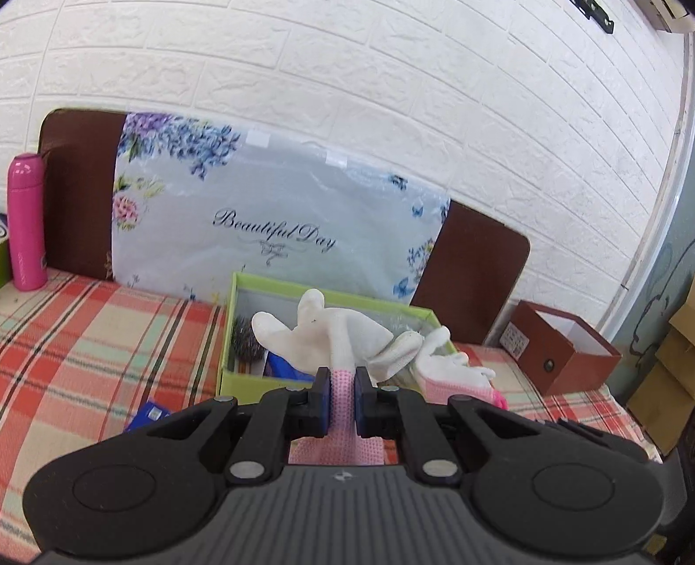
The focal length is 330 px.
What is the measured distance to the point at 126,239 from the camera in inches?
15.17

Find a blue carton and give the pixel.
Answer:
(147, 415)

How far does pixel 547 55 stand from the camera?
391 millimetres

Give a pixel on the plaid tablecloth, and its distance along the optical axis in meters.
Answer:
(83, 349), 0.278 meters

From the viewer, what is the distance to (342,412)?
121 mm

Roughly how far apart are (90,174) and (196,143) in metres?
0.17

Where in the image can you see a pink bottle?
[25, 221]

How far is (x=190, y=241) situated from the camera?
1.356 ft

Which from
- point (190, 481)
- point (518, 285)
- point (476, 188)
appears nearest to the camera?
point (190, 481)

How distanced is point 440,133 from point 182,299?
0.46 meters

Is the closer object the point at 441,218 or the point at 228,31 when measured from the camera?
the point at 228,31

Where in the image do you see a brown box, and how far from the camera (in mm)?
[563, 349], 484 mm

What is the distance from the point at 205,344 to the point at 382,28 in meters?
0.48

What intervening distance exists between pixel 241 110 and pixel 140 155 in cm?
14.5

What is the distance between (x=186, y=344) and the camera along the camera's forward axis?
359 mm

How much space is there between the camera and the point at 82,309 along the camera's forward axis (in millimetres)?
329

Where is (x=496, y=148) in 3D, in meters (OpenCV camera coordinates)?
(0.244, -0.220, 0.463)

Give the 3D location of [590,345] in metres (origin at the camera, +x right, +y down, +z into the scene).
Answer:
(0.611, 0.150, 0.644)

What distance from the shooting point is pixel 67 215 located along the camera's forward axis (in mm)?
345

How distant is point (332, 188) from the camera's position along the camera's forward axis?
42.5cm
